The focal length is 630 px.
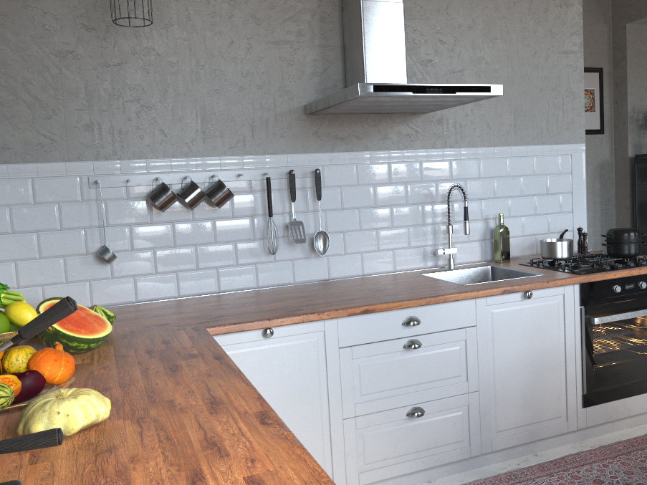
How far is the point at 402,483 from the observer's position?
281 centimetres

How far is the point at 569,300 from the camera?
2.99 metres

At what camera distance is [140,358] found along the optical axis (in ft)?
6.62

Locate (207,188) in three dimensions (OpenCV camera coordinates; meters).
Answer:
(-0.56, -0.26, 3.08)

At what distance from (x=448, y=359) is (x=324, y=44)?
1702mm

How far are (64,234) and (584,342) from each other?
2474 mm

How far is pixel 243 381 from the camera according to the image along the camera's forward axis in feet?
5.62

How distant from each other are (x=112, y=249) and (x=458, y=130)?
1.95 metres

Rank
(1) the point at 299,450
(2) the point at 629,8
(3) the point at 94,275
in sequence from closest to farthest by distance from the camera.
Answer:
(1) the point at 299,450 → (3) the point at 94,275 → (2) the point at 629,8

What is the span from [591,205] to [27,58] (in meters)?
5.42

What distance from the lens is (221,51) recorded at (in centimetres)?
310

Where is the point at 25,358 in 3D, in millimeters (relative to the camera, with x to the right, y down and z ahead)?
(-783, 305, 1726)

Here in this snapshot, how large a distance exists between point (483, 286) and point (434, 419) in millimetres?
628

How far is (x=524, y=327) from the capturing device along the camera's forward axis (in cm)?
292

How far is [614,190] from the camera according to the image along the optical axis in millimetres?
6488

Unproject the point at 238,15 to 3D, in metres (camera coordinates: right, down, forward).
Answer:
(-0.42, -1.11, 3.11)

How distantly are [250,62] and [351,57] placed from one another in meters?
0.50

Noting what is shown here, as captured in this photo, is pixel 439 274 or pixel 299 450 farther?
pixel 439 274

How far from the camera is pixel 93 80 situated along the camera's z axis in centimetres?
292

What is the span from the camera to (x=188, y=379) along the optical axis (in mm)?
1765

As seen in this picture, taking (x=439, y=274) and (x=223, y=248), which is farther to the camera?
(x=439, y=274)

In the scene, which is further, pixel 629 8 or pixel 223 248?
pixel 629 8

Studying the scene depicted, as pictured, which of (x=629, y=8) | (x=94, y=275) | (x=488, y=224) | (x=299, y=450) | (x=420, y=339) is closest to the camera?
(x=299, y=450)
